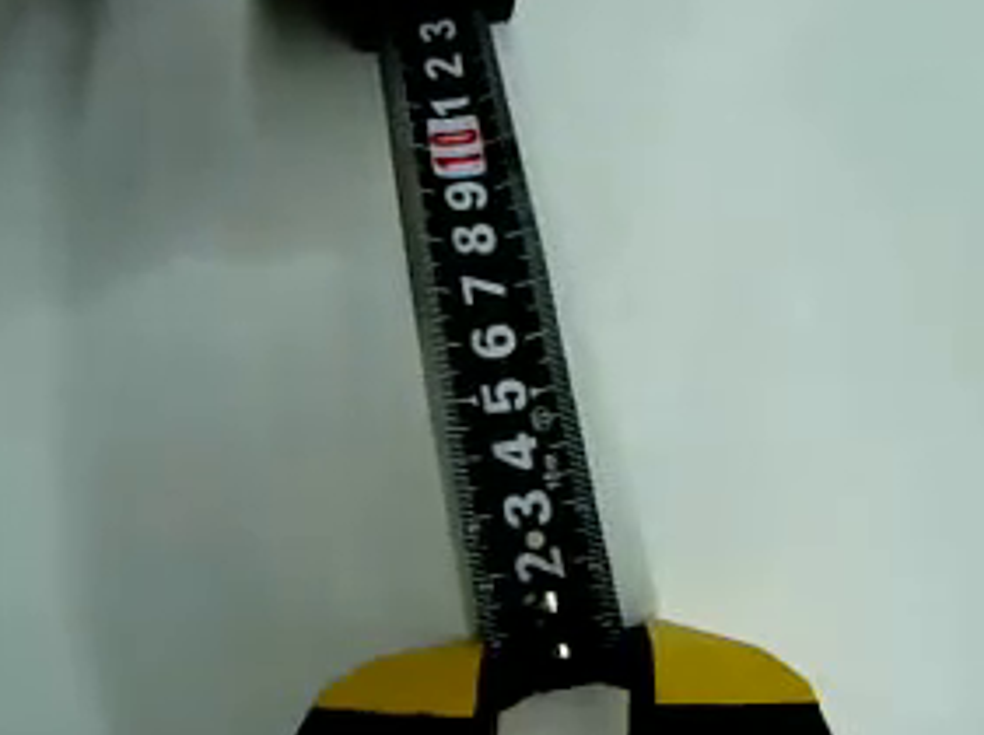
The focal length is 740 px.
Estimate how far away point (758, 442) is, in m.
0.137
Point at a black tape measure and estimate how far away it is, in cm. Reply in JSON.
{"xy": [513, 456], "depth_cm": 11.8}
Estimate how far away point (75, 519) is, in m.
0.135
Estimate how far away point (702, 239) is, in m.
0.149
